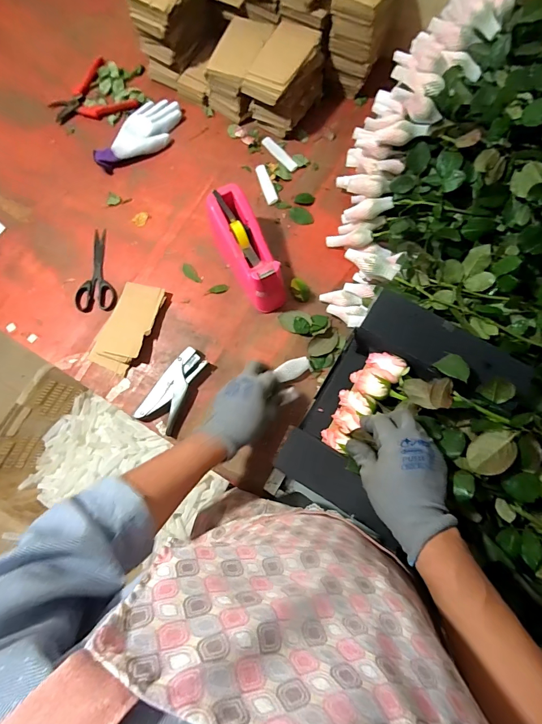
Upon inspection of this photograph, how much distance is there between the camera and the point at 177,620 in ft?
0.695

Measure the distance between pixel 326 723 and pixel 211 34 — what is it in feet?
3.471

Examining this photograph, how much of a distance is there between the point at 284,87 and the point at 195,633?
0.802m

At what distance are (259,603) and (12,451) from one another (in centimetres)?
126.2

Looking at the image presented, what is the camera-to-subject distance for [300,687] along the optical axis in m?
0.192

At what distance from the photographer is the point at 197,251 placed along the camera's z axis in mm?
733

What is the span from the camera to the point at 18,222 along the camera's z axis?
2.467ft

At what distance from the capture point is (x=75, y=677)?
16.4cm

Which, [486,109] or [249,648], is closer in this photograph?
[249,648]

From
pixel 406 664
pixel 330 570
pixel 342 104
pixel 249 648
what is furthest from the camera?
pixel 342 104

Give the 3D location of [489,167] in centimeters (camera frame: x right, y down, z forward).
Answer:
(33.3, -29.7, 57.0)

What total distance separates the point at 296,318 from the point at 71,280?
0.437 metres

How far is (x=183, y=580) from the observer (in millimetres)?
242

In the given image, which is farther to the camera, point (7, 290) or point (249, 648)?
point (7, 290)

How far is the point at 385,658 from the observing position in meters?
0.230

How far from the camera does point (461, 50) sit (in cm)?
56.7

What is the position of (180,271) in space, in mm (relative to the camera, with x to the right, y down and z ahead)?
(-175, -177, 726)

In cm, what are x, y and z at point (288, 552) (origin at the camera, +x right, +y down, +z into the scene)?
(1.5, 15.7, 30.8)

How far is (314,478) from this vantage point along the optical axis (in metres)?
0.500

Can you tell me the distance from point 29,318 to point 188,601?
666 mm

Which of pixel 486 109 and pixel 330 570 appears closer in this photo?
pixel 330 570

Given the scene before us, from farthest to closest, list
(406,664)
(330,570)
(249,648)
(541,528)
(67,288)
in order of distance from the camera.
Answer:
(67,288) → (541,528) → (330,570) → (406,664) → (249,648)

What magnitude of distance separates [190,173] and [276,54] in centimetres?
26.1
